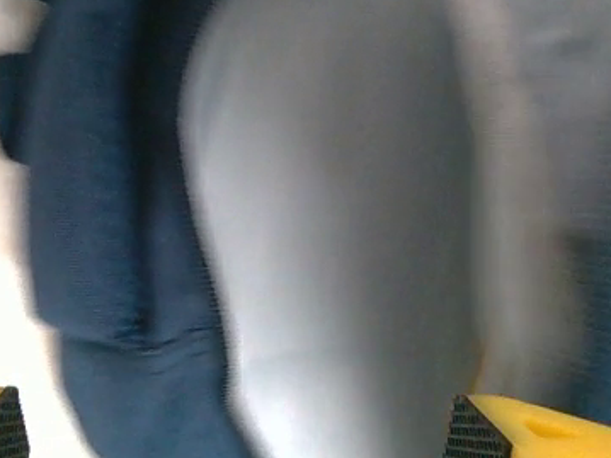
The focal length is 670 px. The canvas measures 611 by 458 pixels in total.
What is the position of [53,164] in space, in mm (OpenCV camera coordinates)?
(-63, -16, 161)

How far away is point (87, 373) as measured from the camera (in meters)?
0.178

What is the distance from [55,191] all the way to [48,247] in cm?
1.5

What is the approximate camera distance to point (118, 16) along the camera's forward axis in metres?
0.158

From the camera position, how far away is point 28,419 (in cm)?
19.8

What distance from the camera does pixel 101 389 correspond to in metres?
0.176

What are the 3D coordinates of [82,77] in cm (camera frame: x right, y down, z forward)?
(-5.4, -3.7, 15.7)

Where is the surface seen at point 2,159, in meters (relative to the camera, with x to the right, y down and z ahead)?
(-0.089, -0.020, 0.188)

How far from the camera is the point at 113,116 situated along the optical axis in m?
0.159

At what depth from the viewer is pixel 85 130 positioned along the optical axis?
0.158m

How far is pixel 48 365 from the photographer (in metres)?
0.201

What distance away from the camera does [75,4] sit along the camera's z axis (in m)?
0.158

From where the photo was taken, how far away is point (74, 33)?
157 millimetres
